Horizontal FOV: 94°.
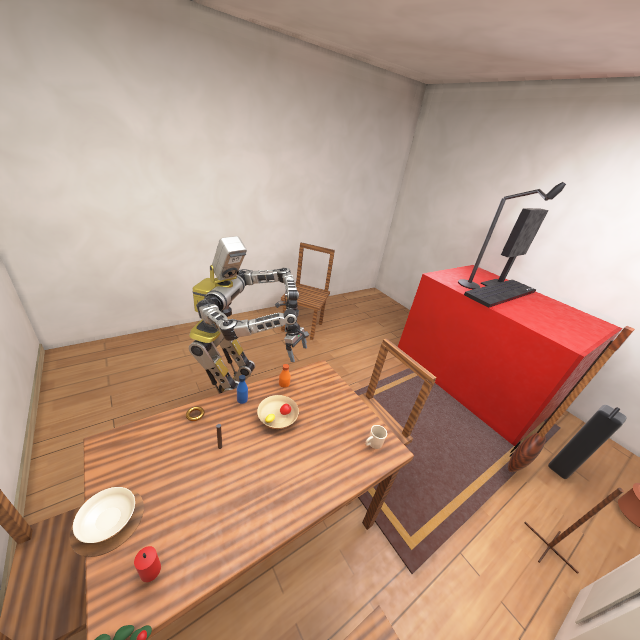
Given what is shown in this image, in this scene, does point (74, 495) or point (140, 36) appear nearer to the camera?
point (74, 495)

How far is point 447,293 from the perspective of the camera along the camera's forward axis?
9.000ft

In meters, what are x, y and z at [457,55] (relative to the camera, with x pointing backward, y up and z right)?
(-2.374, 2.122, 1.103)

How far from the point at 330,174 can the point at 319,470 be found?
10.408ft

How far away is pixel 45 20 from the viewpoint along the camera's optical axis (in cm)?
182.8

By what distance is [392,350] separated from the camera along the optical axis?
1.842 meters

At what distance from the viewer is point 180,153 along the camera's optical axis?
254.7cm

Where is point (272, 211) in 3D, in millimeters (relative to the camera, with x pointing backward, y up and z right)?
(-3275, 1201, -526)

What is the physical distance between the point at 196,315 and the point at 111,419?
56.41 inches

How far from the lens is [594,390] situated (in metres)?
2.784

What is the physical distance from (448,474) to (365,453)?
1183mm

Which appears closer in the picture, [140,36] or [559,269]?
[140,36]

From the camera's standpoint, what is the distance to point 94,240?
2525mm

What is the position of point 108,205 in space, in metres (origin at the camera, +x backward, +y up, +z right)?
(-2.457, 0.951, -1.756)

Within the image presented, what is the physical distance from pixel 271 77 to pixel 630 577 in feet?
13.088

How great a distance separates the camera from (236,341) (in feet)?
7.043

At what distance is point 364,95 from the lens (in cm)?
318.2

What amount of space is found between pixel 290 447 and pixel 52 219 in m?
2.560

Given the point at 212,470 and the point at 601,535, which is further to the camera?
the point at 601,535

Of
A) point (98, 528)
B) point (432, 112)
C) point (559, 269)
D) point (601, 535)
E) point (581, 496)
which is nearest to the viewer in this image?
point (98, 528)

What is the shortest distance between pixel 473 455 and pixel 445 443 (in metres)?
0.219

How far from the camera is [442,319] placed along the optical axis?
2842 mm

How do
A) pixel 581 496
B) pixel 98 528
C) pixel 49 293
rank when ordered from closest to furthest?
pixel 98 528 → pixel 581 496 → pixel 49 293
